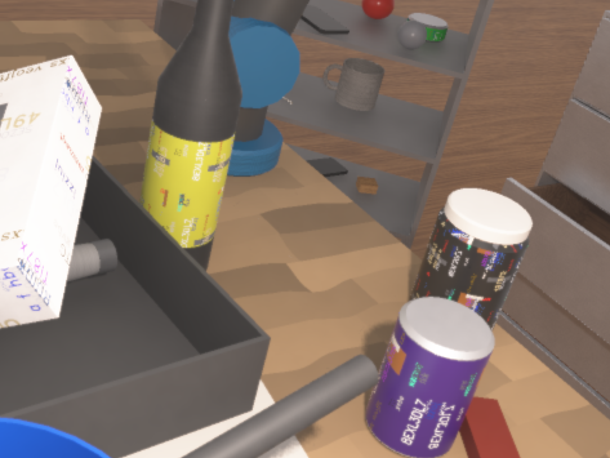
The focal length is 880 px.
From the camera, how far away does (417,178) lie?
259.4 cm

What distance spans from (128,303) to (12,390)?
0.15 metres

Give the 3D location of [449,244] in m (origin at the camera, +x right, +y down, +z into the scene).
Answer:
(0.131, 0.014, 0.813)

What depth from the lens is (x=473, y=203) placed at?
827mm

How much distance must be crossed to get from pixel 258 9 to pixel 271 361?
41.0 cm

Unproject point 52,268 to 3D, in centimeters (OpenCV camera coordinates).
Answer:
(-17.0, 2.7, 58.0)

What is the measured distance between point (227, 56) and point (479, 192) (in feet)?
0.91

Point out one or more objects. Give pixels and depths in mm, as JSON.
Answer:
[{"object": "block", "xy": [491, 447], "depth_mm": 710}, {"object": "bottle", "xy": [196, 119], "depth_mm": 743}, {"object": "jar", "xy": [475, 252], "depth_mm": 800}]

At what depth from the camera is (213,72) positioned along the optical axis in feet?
2.41

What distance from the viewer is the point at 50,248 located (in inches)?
22.97

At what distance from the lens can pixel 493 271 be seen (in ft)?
2.65

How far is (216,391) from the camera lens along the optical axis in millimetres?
659

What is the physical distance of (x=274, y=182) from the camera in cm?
104.7

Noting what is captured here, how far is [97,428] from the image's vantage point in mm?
596
